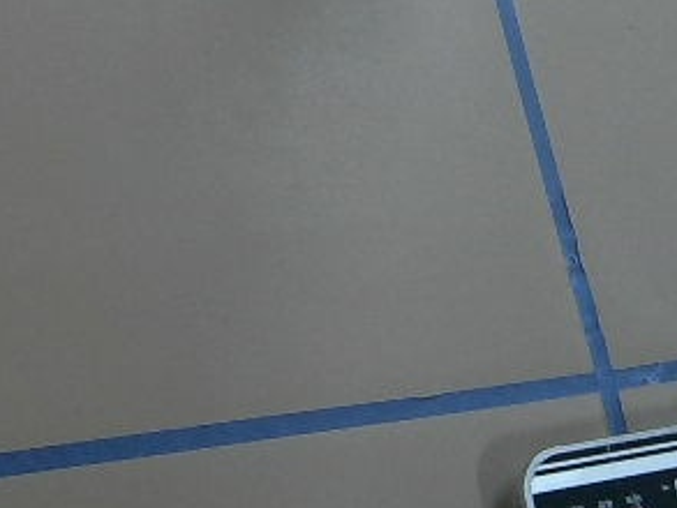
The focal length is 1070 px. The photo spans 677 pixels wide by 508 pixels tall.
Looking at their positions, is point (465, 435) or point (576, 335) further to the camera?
point (576, 335)

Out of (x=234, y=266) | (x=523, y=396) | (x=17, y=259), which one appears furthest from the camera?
(x=523, y=396)

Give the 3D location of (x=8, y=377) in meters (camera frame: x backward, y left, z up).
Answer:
(-0.433, 0.137, -0.051)

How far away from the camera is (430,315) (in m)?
0.514

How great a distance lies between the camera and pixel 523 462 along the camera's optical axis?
1.672ft

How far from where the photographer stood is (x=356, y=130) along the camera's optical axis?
1.734ft

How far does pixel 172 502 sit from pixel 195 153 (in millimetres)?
159

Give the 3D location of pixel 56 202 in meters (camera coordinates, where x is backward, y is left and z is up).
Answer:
(-0.462, 0.124, 0.023)

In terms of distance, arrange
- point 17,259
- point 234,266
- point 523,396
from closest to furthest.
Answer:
point 17,259 → point 234,266 → point 523,396

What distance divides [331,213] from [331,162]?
0.026 metres

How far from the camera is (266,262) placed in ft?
1.612

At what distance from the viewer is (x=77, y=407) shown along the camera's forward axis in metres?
0.441

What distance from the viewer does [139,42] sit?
49.9cm

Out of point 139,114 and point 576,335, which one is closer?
point 139,114

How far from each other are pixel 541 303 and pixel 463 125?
0.096 metres

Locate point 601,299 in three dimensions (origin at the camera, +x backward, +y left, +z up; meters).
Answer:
(-0.551, -0.128, -0.022)

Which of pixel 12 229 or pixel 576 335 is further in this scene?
pixel 576 335

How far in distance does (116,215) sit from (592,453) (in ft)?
0.787

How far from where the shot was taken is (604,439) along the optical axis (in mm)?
510

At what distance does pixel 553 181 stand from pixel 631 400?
4.50 inches

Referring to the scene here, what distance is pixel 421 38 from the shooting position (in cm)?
55.7

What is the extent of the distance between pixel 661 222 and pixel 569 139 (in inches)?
2.51

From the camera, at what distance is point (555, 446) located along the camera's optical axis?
0.518 metres
